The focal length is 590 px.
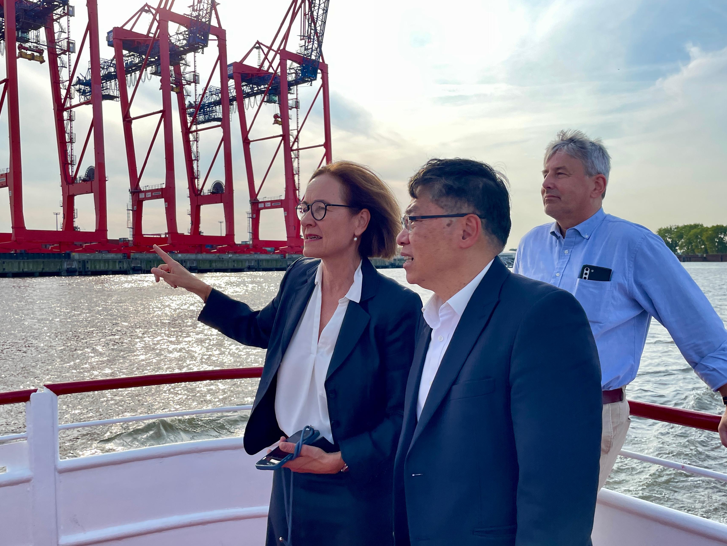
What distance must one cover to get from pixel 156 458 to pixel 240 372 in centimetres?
28

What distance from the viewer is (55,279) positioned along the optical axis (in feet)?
94.7

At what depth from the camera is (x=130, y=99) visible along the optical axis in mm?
24158

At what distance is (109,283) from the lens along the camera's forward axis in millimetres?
29708

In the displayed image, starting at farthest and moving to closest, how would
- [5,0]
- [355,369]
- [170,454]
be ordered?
[5,0]
[170,454]
[355,369]

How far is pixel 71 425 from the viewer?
51.2 inches

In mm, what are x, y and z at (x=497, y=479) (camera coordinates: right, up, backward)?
(135, -209, -590)

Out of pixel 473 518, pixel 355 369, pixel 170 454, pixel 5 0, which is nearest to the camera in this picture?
pixel 473 518

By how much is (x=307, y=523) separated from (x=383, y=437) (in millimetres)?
187

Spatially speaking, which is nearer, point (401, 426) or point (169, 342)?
point (401, 426)

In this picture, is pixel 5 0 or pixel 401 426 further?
pixel 5 0

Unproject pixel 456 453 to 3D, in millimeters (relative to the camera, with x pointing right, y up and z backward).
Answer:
(96, -185, -598)

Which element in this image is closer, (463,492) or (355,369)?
(463,492)

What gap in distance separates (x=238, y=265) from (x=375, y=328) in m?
32.9

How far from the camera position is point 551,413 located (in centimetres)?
55

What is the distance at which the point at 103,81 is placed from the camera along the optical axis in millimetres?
24893

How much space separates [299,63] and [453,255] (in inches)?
1111

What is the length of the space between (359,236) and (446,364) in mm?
361

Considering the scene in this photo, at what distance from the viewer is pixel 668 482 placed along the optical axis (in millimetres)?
4703

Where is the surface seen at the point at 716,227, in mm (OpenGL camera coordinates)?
(39432, 5095, -65211)

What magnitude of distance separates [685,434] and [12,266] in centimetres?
2723

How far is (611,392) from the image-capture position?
100cm

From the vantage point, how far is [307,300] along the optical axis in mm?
936
